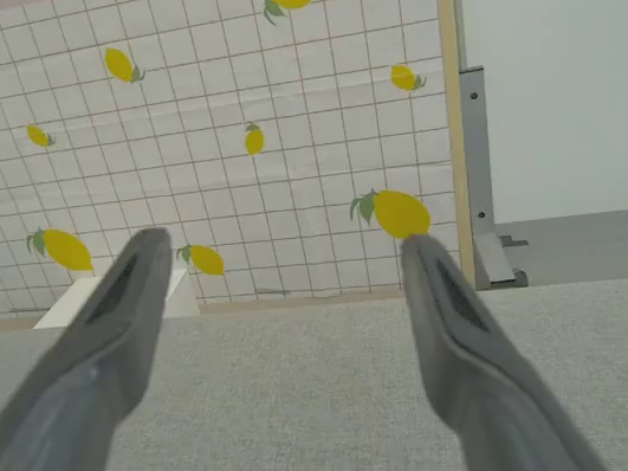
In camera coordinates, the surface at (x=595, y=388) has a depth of 31.4 centimetres.
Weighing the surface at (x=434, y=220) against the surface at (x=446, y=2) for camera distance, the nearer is the surface at (x=446, y=2).
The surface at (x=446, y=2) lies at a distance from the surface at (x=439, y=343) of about 76.3 centimetres.
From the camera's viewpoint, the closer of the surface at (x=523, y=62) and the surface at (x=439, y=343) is the surface at (x=439, y=343).
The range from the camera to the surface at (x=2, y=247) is 103.8 centimetres.
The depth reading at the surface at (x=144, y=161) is 92.1 centimetres.
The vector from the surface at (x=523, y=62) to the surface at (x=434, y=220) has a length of 31.1 centimetres.
